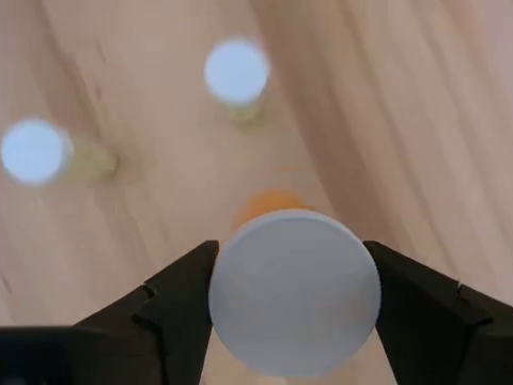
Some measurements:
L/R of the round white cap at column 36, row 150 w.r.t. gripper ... Left
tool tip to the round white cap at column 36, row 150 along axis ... 0.041 meters
